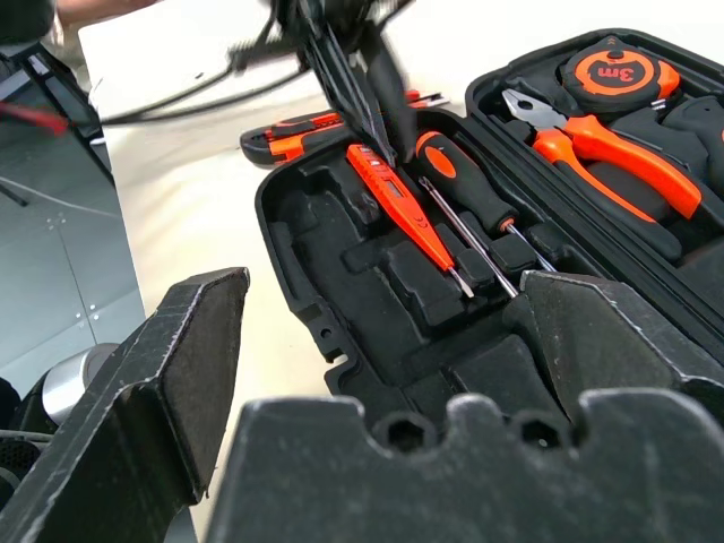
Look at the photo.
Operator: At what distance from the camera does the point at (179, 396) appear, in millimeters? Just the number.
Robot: 63
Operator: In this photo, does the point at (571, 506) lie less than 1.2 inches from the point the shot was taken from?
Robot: Nope.
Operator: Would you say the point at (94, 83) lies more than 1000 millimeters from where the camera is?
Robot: Nope.
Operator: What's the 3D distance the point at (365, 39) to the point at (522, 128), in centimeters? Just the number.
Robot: 10.6
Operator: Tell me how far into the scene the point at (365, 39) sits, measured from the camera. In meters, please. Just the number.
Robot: 0.239
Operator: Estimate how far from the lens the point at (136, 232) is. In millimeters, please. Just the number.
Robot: 303
